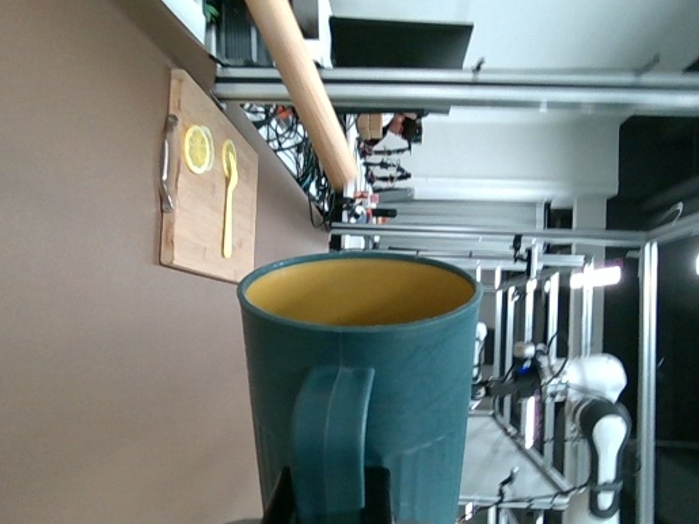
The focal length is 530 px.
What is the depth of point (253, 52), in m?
0.79
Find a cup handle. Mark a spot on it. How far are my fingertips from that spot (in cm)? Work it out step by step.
Where the fingertips would meet: pixel (333, 496), depth ≈ 16.4 cm
Cup handle: pixel (330, 410), depth ≈ 12.0 cm
Forward = object depth − fingertip depth = 12.0 − 16.4 = -4.4 cm
Right of the fingertips ≈ 0.2 cm
Down from the fingertips ≈ -3.7 cm
Straight-line distance = √(forward² + right² + down²) = √((-4.4)² + 0.2² + (-3.7)²) = 5.8 cm
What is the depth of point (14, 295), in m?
0.39
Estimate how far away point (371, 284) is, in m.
0.19
